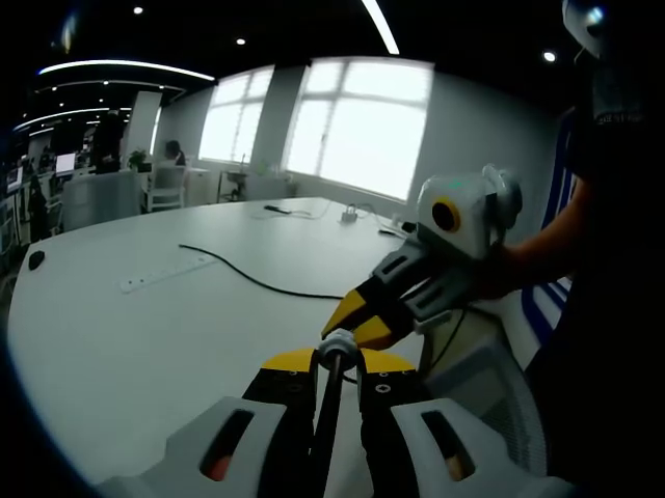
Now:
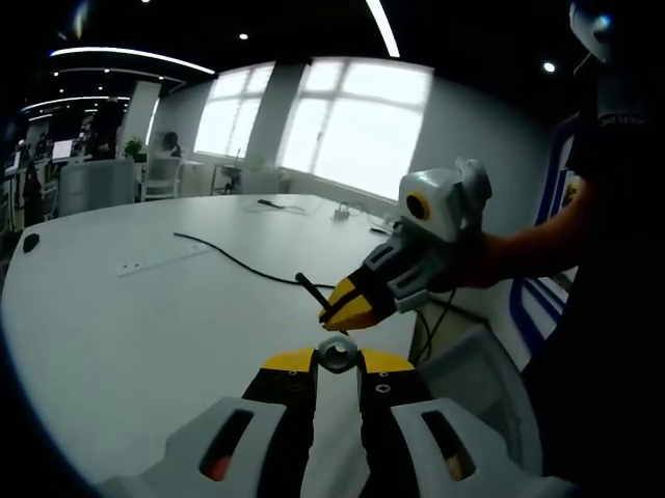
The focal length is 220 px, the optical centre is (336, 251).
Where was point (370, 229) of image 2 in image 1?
[379, 231]
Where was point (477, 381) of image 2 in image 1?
[488, 393]
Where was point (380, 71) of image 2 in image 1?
[381, 69]
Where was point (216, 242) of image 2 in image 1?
[222, 253]
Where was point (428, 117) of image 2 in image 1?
[431, 114]
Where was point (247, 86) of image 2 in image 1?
[248, 91]
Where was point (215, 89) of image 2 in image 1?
[216, 96]
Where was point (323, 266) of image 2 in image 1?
[331, 273]
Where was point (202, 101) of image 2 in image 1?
[203, 108]
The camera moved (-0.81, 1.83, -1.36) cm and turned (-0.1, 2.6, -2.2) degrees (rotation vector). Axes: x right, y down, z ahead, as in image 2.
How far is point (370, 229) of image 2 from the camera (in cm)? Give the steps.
In image 1: (379, 231)
Lens distortion: small
With the camera's turn undone = (379, 231) rotated by (0.1, -2.6, 2.2) degrees = (369, 232)
Disparity in y = 232 − 229 = 3 px, too small to triangulate
Depth by eye ≈ 141.2 cm
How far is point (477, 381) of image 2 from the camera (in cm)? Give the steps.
In image 1: (488, 393)
Lens distortion: too large to triangulate
Depth by eye ≈ 21.8 cm
